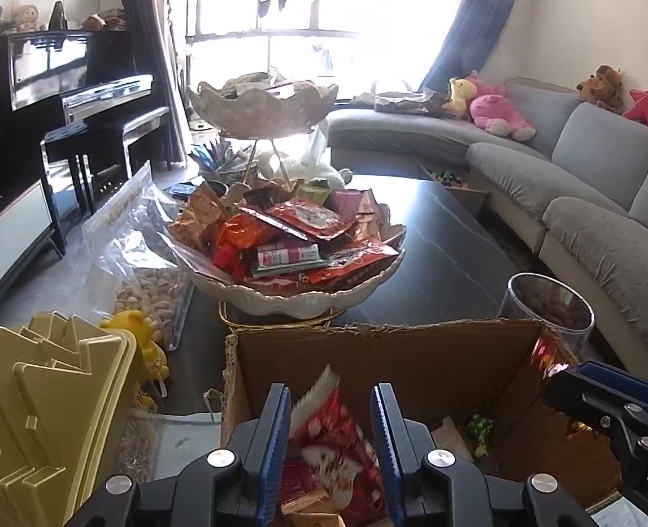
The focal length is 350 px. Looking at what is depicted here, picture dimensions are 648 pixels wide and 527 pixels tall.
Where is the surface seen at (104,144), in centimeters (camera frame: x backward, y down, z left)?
(-149.9, -66.3, 114.7)

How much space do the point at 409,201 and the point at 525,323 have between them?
1.990ft

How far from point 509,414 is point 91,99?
1751mm

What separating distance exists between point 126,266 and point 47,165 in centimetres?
129.9

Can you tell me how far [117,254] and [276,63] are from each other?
154.06 inches

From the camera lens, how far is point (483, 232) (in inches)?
27.53

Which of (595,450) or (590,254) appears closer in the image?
(595,450)

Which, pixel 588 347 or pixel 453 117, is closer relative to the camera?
pixel 588 347

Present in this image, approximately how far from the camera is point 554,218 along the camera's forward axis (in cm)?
100.0

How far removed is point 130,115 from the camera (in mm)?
1658

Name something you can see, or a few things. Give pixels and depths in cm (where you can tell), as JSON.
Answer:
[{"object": "open cardboard box", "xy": [392, 356], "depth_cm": 22.0}, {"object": "red snack packet", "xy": [334, 436]}, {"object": "tiered white bowl", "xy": [301, 301], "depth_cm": 31.1}, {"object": "gold-lidded container", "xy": [45, 407], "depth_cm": 14.8}]

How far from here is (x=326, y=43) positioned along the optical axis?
11.151ft

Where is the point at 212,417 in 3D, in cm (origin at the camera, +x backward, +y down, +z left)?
(-30.3, 14.7, 11.0)

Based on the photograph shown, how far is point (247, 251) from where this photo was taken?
379mm

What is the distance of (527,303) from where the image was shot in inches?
12.13

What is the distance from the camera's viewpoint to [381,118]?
164.6 cm

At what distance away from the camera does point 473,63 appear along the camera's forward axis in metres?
2.134
